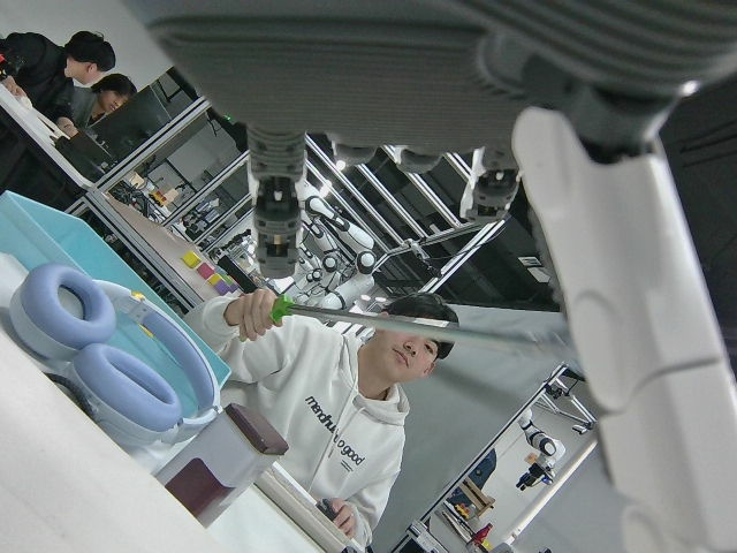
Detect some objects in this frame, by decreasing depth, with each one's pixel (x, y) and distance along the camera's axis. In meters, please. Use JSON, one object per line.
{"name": "white hoodie", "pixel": [301, 373], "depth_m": 1.202}
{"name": "light blue storage bin", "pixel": [36, 234], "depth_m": 0.551}
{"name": "blue headphones", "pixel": [66, 317], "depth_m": 0.418}

